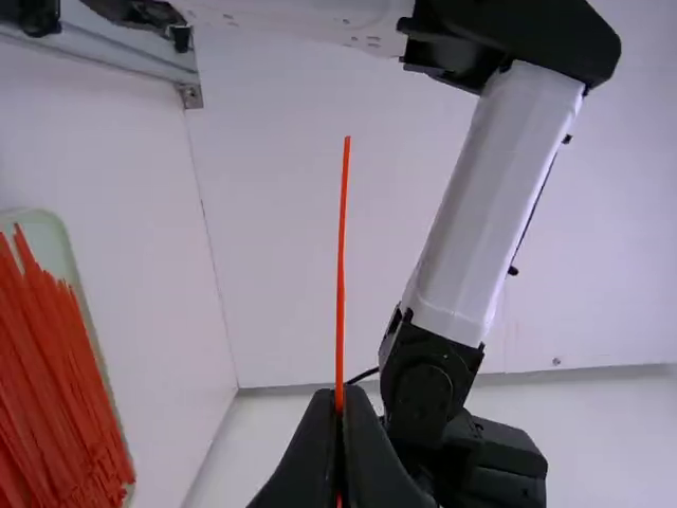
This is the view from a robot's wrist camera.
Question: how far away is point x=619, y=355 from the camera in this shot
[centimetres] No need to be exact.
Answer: 88 centimetres.

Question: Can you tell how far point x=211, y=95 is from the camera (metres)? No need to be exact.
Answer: 0.77 metres.

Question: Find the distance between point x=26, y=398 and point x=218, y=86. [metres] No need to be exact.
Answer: 0.59 metres.

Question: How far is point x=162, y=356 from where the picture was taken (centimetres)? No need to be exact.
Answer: 63 centimetres.

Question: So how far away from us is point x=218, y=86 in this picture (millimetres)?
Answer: 762 millimetres.

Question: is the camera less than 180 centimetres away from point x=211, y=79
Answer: Yes.

